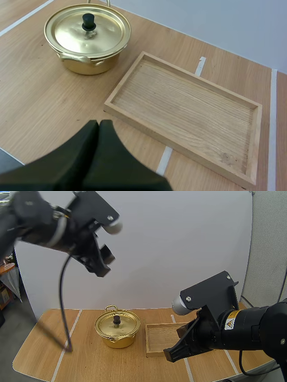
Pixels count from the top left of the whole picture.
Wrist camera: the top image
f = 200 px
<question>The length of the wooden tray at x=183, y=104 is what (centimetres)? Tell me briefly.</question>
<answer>Lengthwise, the wooden tray at x=183, y=104 comes in at around 26 centimetres.</answer>
